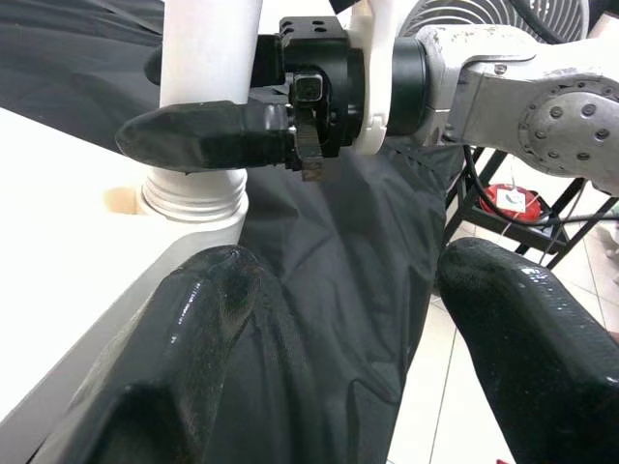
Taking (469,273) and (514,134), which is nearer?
(469,273)

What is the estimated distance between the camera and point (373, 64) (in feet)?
0.52

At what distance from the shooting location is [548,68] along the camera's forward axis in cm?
17.2

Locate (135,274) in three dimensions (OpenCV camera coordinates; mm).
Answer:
(-73, 17, 159)

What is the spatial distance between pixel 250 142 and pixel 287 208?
0.12 m

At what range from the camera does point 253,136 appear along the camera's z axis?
0.16m

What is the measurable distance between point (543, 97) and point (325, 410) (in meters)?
0.17

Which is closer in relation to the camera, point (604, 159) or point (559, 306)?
point (559, 306)

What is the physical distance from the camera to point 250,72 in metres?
0.16

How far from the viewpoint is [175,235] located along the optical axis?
18.3cm

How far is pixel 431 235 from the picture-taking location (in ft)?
0.99

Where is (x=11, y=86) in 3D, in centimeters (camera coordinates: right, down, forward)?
(-22.4, -10.7, 28.6)

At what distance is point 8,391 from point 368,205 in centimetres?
24.5

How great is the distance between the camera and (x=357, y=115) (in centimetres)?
17.0

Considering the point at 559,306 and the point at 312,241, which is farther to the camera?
the point at 312,241

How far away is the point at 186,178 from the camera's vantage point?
0.18 m

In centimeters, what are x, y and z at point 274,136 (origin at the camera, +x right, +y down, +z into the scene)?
(-1.7, -3.9, 16.0)

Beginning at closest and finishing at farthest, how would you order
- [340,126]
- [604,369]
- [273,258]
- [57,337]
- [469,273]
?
[604,369] → [469,273] → [57,337] → [340,126] → [273,258]

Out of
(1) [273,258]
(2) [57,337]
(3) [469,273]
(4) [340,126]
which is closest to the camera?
(3) [469,273]

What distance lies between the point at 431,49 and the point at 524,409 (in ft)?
0.53

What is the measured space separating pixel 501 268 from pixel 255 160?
0.11m

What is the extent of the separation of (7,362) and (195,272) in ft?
0.29

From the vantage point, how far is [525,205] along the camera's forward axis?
41.12 inches
